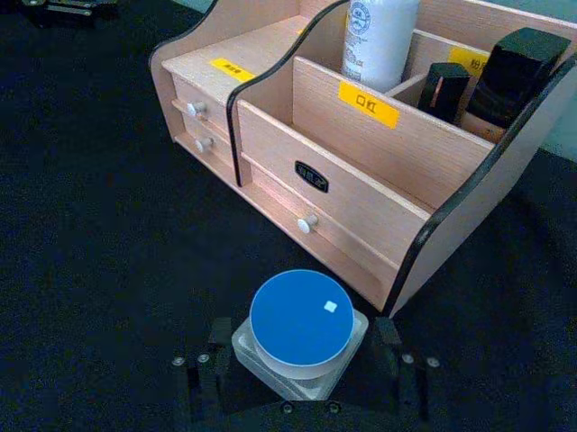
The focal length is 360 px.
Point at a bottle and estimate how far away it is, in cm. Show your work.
Location: (381, 24)
Opposite edges: (346, 37), (408, 47)
Size in pixels = sqrt((408 - 346)^2 + (47 - 37)^2) = 63 px
Real size ≈ 4.2 cm
Distance from the camera = focal length * real size / size in pixels = 360 * 4.2 / 63 = 24.0 cm
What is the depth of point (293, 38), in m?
0.348
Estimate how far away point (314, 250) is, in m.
0.268
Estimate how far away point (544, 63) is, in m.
0.175
